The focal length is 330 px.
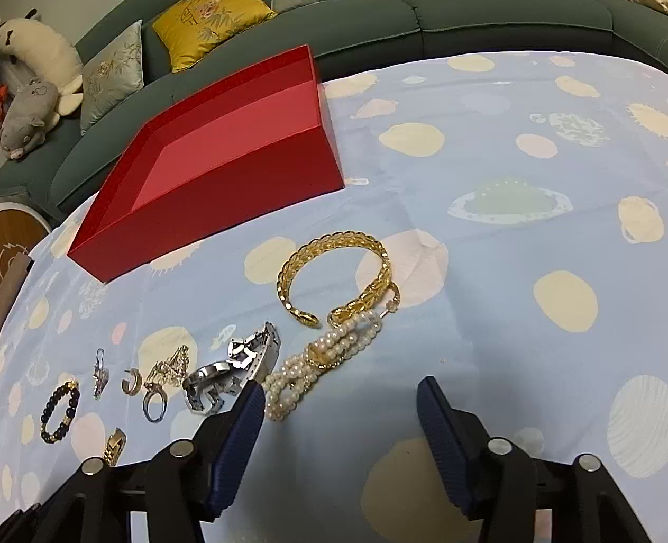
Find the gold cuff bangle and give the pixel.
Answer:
[338,278]

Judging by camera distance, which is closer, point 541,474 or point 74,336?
point 541,474

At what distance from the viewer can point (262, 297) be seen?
0.177 metres

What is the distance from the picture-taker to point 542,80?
0.231 meters

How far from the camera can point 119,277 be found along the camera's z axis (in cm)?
24.8

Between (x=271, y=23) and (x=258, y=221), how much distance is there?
98.1 centimetres

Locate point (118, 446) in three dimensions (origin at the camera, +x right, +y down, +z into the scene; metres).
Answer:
(-0.136, 0.106, 0.149)

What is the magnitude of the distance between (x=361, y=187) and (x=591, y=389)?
171 millimetres

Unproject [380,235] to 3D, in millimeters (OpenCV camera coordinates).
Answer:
(25, -20, 176)

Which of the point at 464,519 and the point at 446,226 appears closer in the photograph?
the point at 464,519

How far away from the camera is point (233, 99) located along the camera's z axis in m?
0.357

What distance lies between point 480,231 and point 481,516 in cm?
13.5

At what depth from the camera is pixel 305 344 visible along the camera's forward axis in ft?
0.500

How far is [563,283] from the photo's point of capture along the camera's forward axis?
0.412 feet

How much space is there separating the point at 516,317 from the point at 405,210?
3.40 inches

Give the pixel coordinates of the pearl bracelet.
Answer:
(322, 360)

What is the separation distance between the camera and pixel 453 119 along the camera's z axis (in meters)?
0.221

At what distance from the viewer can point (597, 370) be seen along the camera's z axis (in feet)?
0.323

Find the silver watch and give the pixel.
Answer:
(232, 373)

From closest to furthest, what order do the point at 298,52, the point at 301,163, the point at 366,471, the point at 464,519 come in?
the point at 464,519
the point at 366,471
the point at 301,163
the point at 298,52
